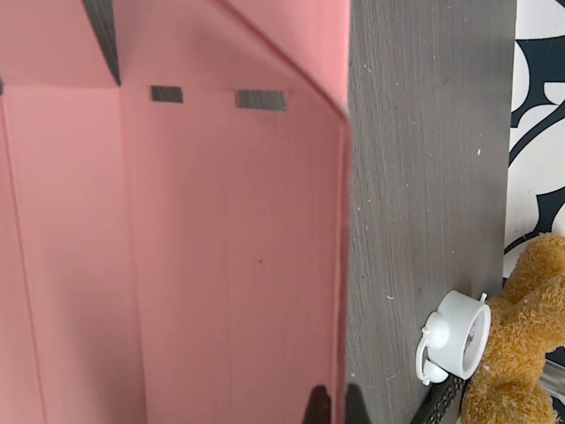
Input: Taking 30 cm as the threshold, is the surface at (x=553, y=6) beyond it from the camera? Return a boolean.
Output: true
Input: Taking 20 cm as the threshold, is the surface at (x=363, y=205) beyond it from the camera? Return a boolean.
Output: true
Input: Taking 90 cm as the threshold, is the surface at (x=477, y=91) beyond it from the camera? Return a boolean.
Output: false
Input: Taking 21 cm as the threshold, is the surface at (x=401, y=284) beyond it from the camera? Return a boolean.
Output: true
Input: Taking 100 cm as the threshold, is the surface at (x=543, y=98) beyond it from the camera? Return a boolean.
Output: false
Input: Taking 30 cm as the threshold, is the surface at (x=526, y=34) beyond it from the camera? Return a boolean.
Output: true
